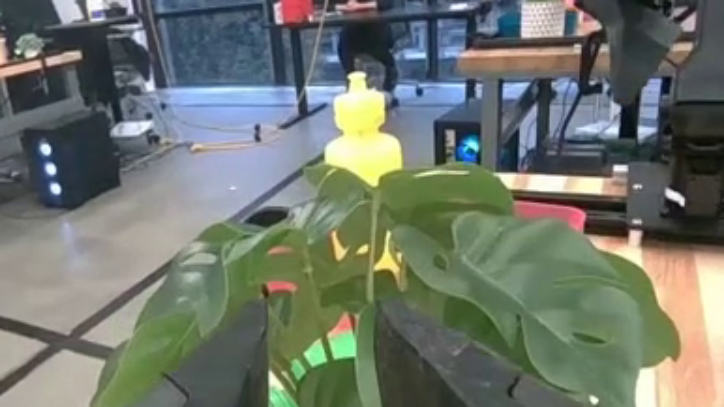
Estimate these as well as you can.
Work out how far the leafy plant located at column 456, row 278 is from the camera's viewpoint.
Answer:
Approx. 0.5 feet
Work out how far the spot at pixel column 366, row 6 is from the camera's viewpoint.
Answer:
Approx. 13.7 feet
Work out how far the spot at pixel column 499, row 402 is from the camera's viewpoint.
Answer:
Approx. 0.2 feet
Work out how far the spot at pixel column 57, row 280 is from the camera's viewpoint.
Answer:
Approx. 8.4 feet
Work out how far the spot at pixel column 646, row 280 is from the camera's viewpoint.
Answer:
Approx. 0.7 feet
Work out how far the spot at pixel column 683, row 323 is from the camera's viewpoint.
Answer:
Approx. 1.7 feet
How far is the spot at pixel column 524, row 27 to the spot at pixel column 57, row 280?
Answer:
Approx. 7.1 feet
